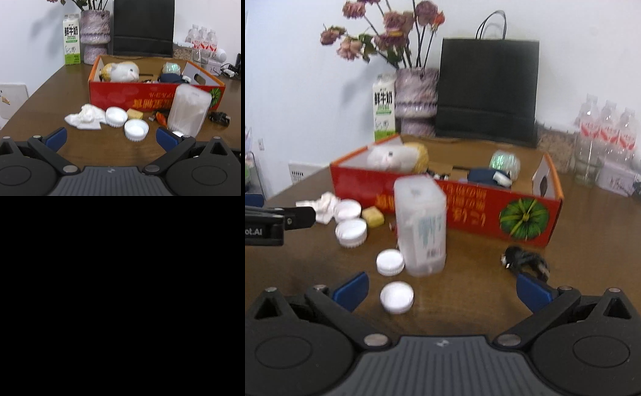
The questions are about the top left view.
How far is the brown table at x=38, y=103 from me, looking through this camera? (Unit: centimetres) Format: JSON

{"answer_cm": 31}

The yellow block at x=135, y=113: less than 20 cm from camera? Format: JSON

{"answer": false}

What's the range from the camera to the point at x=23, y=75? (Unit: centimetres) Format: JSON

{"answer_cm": 73}

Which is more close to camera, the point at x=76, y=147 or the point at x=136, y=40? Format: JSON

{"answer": "point at x=76, y=147"}

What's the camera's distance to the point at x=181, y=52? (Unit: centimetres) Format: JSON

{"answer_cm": 57}

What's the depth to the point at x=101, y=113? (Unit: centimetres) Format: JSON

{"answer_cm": 27}

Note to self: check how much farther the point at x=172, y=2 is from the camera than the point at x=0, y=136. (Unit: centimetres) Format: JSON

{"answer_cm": 25}

